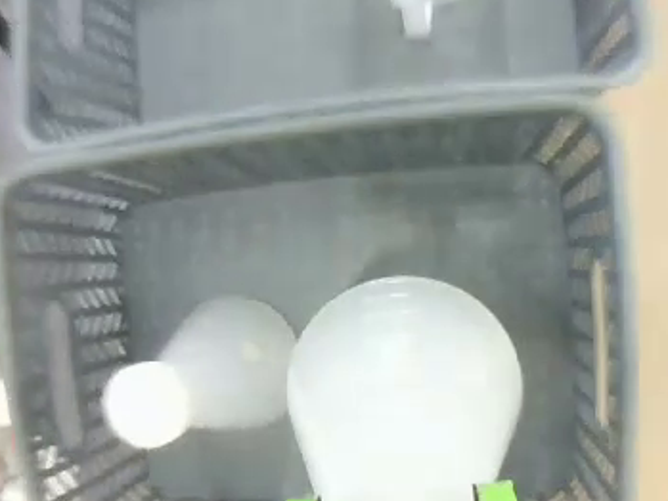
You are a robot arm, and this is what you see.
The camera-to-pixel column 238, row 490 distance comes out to 436 mm.
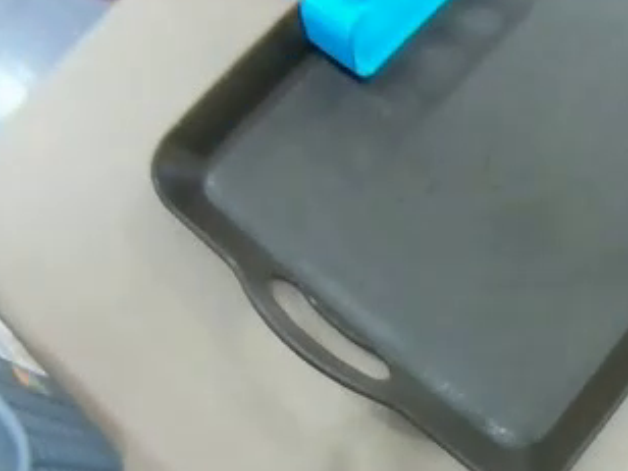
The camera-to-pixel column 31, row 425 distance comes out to 313 mm.
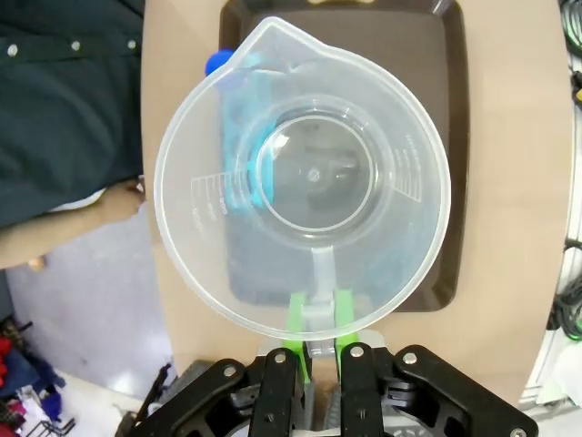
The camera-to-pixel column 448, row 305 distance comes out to 405 mm.
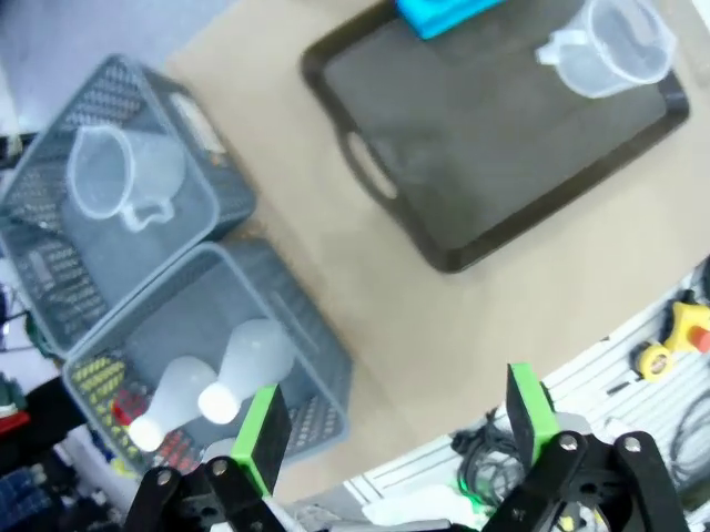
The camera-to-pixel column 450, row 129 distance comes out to 402 mm.
